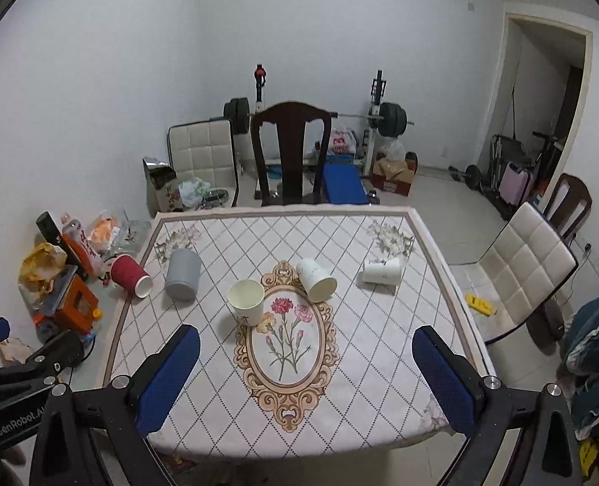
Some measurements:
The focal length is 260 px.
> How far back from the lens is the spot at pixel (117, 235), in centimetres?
About 70.0cm from the camera.
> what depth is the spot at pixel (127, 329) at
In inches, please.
Estimated at 19.3in.
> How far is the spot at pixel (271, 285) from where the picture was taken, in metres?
It's 0.607m away.
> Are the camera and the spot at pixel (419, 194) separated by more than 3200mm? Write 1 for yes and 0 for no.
0
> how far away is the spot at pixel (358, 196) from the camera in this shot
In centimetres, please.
Somewhere near 182.3cm.
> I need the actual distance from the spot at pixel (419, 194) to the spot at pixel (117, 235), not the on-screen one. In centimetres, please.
They're about 242.6cm apart.
